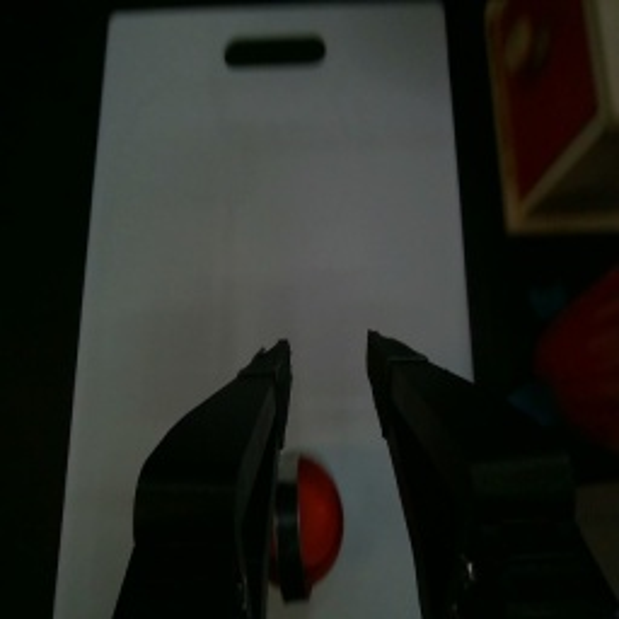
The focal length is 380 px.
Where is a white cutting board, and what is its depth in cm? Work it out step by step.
Pixel: (235, 213)
Opposite edges: (86, 296), (466, 332)
Span in pixels = √((466 - 86)² + (332 - 296)²) = 382 px
Actual span ≈ 26.8 cm
Depth = focal length × actual span / span in pixels = 380 × 26.8 / 382 = 26.7 cm
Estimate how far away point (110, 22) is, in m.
0.312
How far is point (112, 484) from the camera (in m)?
0.244
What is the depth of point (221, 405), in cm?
9.5
